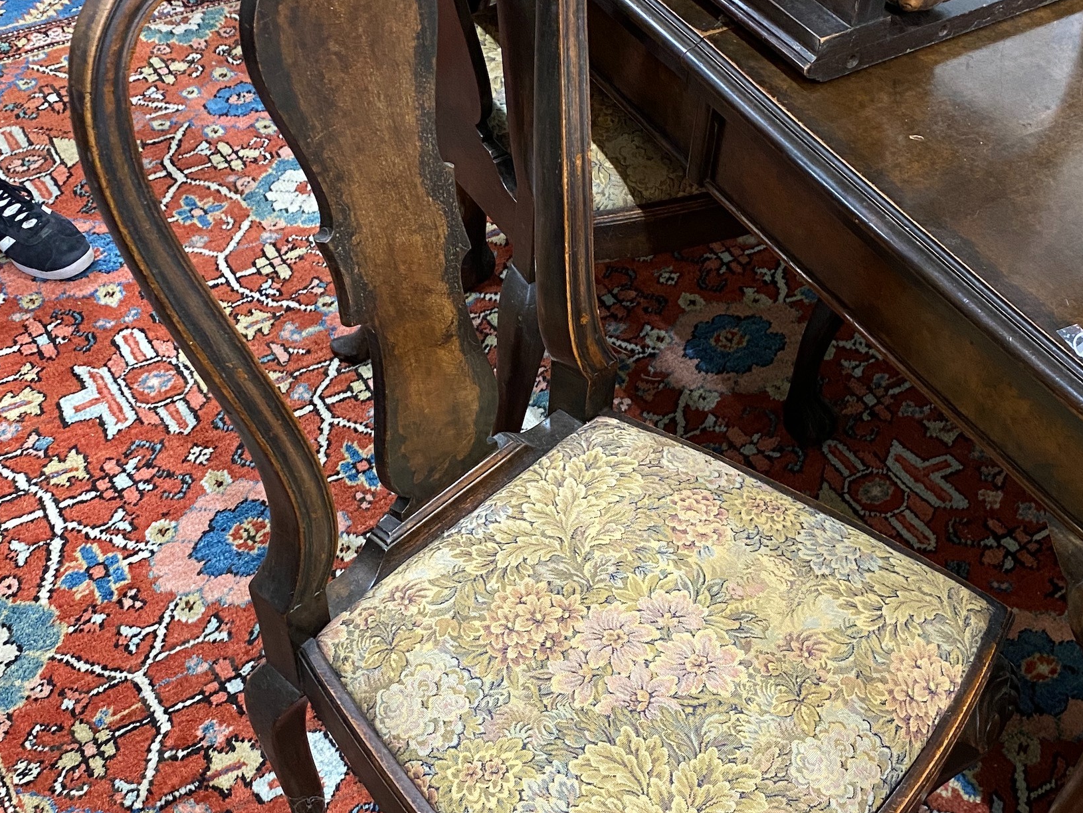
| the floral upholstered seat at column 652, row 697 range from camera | 4.4 ft |
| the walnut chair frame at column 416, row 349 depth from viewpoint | 4.5 ft |
